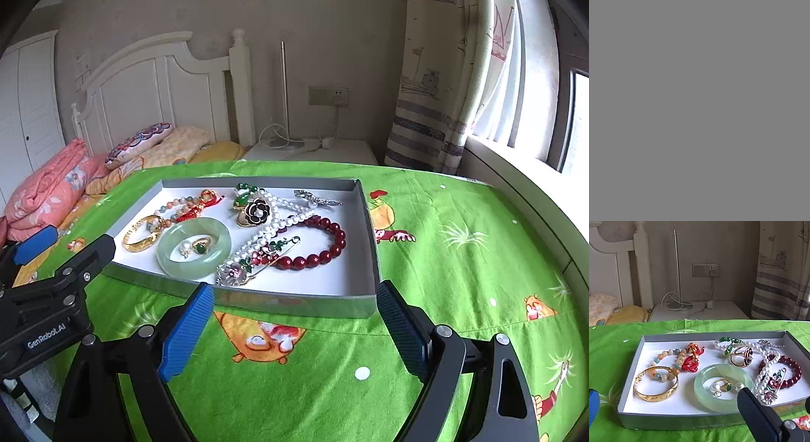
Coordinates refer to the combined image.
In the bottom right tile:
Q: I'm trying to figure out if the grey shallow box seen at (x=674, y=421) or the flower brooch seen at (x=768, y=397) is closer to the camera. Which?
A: grey shallow box
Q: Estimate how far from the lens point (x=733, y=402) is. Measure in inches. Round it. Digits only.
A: 7
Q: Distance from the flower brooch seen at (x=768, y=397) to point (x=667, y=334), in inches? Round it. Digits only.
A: 8
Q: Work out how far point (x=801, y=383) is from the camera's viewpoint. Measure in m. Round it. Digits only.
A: 0.22
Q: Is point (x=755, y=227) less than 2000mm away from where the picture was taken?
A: Yep
